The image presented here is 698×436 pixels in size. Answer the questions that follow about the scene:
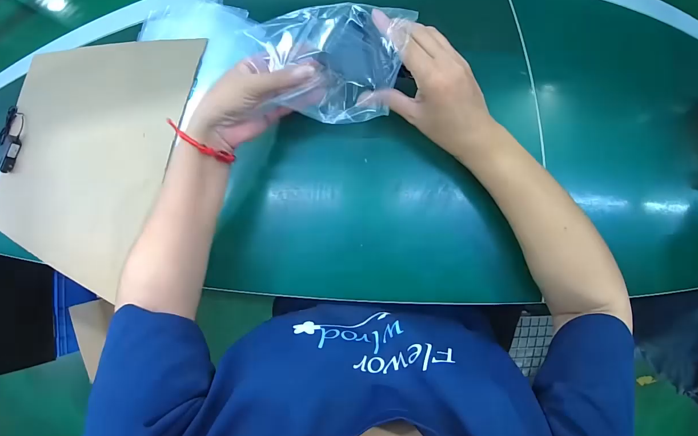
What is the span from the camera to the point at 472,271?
35.0 cm

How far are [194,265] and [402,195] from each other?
22.1 cm

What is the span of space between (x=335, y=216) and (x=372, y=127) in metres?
0.11

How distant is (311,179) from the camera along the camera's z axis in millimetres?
379

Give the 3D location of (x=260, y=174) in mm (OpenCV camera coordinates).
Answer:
(-100, -49, 387)

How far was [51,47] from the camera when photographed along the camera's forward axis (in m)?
0.45

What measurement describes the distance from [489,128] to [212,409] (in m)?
0.31

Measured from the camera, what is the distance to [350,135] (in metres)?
0.38

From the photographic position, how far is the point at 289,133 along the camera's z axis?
0.39m

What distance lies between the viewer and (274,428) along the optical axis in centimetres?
18.5

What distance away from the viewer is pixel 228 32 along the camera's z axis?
1.291ft

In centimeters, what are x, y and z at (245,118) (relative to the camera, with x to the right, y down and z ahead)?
(-9.4, -9.3, 30.7)

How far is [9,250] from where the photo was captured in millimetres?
438

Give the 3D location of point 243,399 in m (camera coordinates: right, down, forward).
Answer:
(-0.065, 0.122, 0.204)

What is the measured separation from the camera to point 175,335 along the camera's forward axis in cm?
25.8
